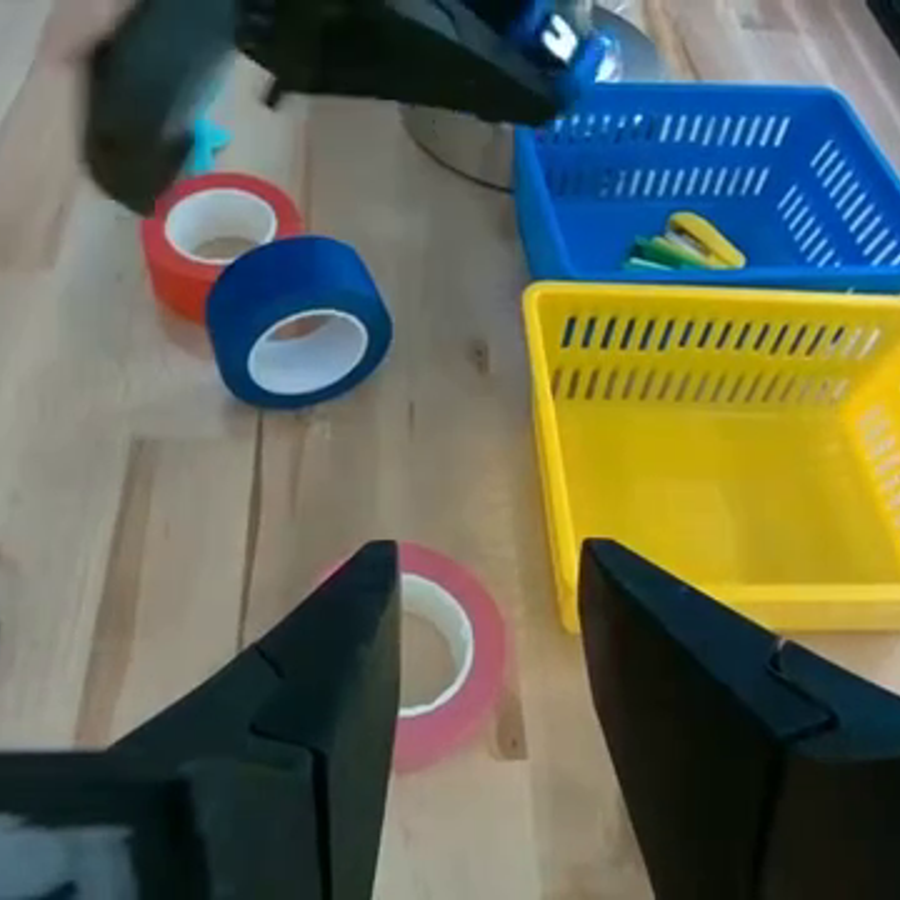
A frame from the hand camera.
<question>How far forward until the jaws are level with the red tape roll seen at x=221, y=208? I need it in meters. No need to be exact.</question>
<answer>0.25 m</answer>
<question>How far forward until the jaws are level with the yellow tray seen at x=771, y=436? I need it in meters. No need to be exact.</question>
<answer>0.20 m</answer>
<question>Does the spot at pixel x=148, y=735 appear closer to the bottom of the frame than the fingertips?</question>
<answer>Yes</answer>
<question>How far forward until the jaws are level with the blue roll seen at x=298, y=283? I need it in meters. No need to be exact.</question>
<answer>0.16 m</answer>
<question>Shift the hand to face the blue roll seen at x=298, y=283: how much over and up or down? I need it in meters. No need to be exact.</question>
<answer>Left by 0.05 m, then up by 0.01 m</answer>
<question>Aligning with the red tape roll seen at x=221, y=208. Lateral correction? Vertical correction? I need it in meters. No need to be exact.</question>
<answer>Left by 0.10 m, then up by 0.03 m</answer>
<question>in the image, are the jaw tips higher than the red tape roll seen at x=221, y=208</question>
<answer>No</answer>
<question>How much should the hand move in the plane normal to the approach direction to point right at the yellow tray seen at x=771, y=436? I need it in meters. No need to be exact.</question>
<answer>Right by 0.12 m, then down by 0.05 m</answer>
